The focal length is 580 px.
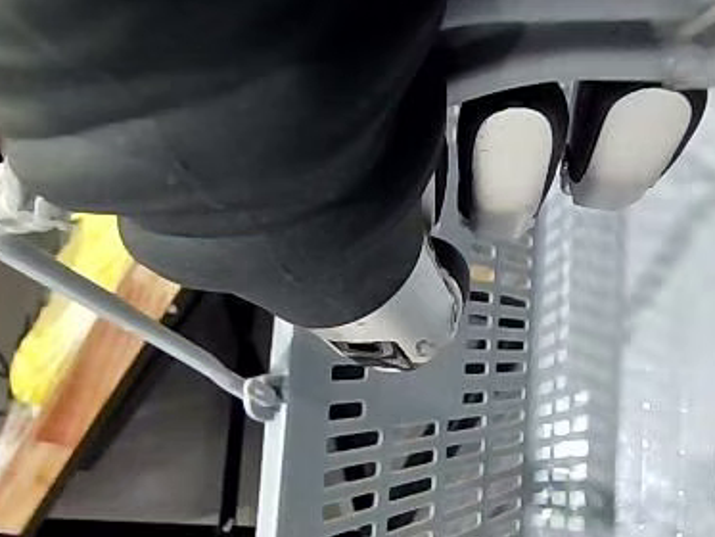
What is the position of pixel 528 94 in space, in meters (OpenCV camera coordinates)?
(0.026, -0.026, 0.087)

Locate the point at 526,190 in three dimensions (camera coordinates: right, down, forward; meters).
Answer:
(0.031, -0.014, 0.107)

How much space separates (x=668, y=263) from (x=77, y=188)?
0.31 metres

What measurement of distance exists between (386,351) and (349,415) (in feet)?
0.52

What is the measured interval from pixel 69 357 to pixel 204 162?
2.670 ft

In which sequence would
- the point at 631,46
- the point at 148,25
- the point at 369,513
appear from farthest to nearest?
1. the point at 369,513
2. the point at 631,46
3. the point at 148,25

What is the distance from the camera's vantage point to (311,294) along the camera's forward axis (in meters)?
0.09

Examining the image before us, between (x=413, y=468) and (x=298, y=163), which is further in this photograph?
(x=413, y=468)

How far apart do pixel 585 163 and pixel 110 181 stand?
7.8 cm

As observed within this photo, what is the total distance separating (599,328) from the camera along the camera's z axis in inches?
13.28

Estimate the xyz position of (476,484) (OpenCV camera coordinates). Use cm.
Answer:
(7.0, 12.6, 33.4)

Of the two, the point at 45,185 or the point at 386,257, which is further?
the point at 386,257

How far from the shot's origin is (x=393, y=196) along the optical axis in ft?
0.25

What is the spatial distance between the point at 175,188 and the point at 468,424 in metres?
0.29

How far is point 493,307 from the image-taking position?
12.86 inches

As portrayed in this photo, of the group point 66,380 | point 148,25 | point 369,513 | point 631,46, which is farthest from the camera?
point 66,380

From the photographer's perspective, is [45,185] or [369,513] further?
[369,513]

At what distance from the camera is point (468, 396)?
0.32 meters

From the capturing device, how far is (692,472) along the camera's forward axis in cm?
30.4

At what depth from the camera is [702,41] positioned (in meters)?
0.07

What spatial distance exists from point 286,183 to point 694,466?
326 millimetres

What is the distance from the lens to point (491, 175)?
0.10 m

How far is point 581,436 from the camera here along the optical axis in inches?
13.81
